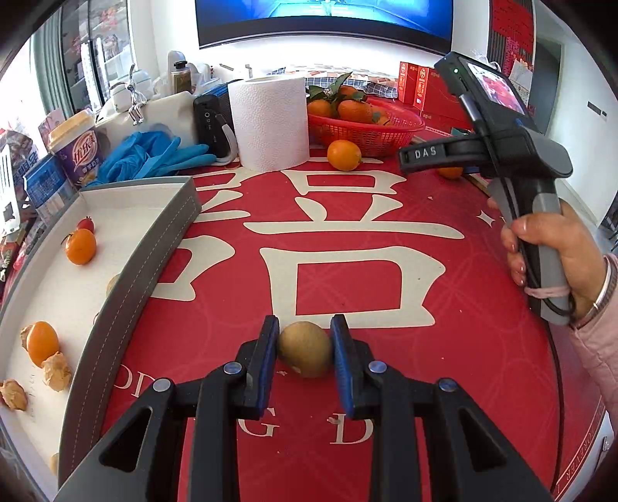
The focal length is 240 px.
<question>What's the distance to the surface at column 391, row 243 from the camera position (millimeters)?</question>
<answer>170</answer>
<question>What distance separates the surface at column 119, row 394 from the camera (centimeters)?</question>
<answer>9.6</answer>
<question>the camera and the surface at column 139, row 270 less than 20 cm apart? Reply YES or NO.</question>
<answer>YES</answer>
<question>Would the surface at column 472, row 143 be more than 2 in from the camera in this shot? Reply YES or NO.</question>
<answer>YES</answer>
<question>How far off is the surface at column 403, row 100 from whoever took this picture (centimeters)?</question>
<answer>114.6</answer>
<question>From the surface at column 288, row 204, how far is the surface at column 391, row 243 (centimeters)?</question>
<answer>9.2</answer>
